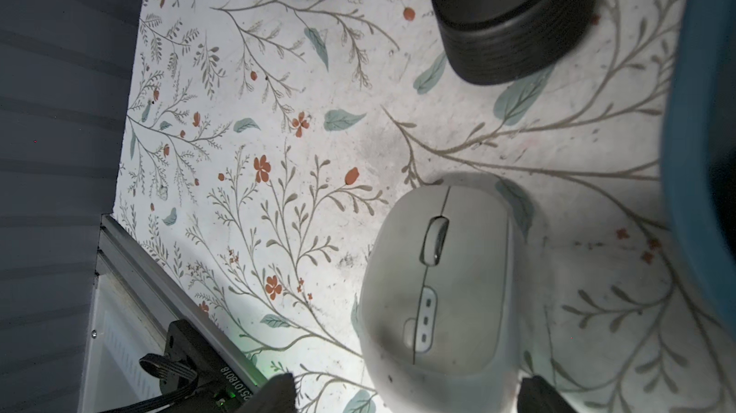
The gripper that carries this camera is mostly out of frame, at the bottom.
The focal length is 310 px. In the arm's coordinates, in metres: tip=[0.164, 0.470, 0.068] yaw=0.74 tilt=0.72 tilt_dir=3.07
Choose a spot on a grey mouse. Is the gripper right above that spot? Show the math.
Grey mouse: pixel (439, 303)
Spot straight below the gripper: (428, 376)
Error right in the image ≈ 0.002 m
Error up in the image ≈ 0.023 m
Image right, in the arm's axes = (cos(yaw), sin(yaw)) = (cos(0.74), sin(0.74)) = (0.738, 0.674)
Image up, in the arm's axes = (-sin(yaw), cos(yaw)) = (-0.674, 0.738)
Move = error right × image right + error up × image up = 0.002 × (0.738, 0.674) + 0.023 × (-0.674, 0.738) = (-0.014, 0.018) m
Goal = tip + move = (0.164, 0.470) + (-0.014, 0.018) = (0.150, 0.488) m
Distance to move = √((-0.014)² + 0.018²) = 0.023 m
Lined up (within 0.02 m)? 0.023 ≥ 0.02, so no
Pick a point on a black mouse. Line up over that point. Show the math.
Black mouse: pixel (511, 18)
Spot straight below the gripper: (428, 376)
Error right in the image ≈ 0.025 m
Error up in the image ≈ 0.114 m
Image right, in the arm's axes = (cos(yaw), sin(yaw)) = (cos(0.74), sin(0.74)) = (0.738, 0.674)
Image up, in the arm's axes = (-sin(yaw), cos(yaw)) = (-0.674, 0.738)
Move = error right × image right + error up × image up = 0.025 × (0.738, 0.674) + 0.114 × (-0.674, 0.738) = (-0.058, 0.101) m
Goal = tip + move = (0.164, 0.470) + (-0.058, 0.101) = (0.106, 0.571) m
Distance to move = √((-0.058)² + 0.101²) = 0.116 m
Lined up already (within 0.02 m)? 0.116 ≥ 0.02, so no
